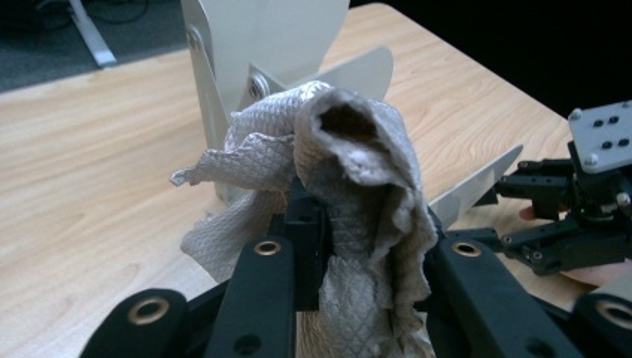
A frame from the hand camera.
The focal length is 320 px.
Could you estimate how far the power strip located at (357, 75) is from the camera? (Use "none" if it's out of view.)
none
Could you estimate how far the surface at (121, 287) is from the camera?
22.1 cm
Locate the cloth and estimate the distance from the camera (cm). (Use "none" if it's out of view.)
(351, 164), 7.2 cm
